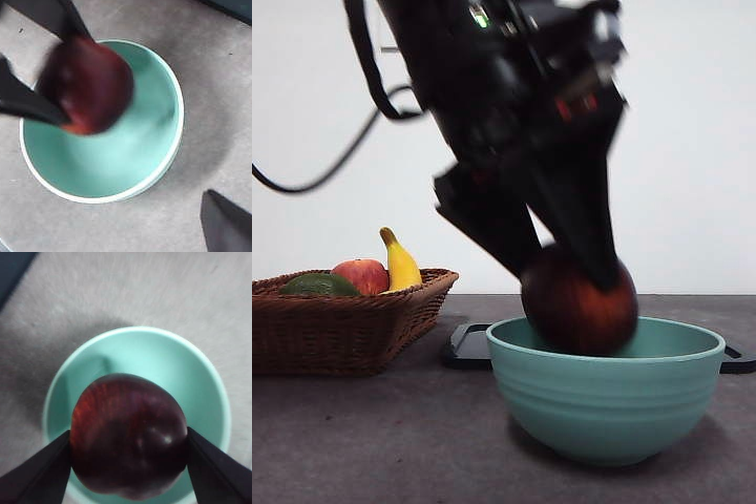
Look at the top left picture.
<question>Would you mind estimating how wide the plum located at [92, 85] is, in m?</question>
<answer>0.055 m</answer>
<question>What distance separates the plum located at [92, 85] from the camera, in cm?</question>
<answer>26.0 cm</answer>
